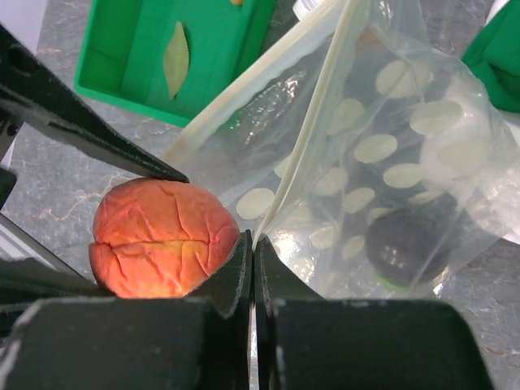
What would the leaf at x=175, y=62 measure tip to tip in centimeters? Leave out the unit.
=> 9.2
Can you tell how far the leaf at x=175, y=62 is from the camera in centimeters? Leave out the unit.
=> 42.2
